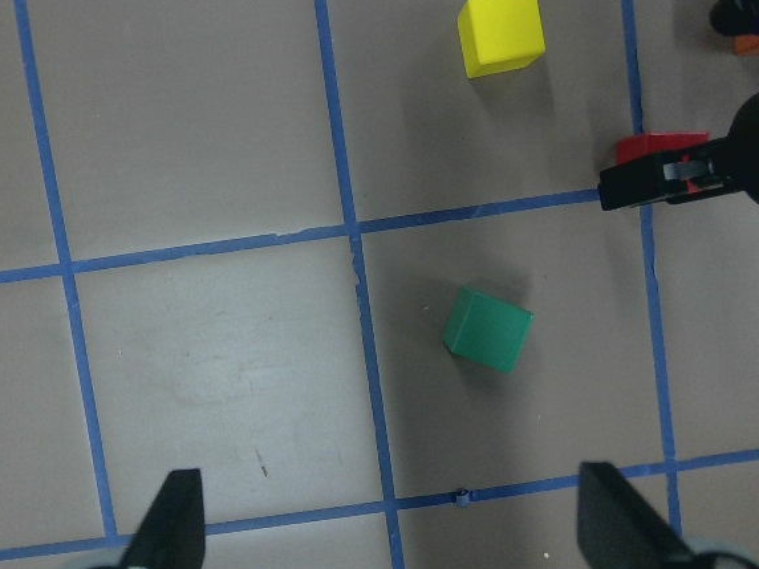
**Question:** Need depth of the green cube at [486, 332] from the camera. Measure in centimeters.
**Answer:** 46.4 cm

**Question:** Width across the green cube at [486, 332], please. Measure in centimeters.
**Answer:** 5.7 cm

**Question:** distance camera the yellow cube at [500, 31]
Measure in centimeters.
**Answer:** 44.6 cm

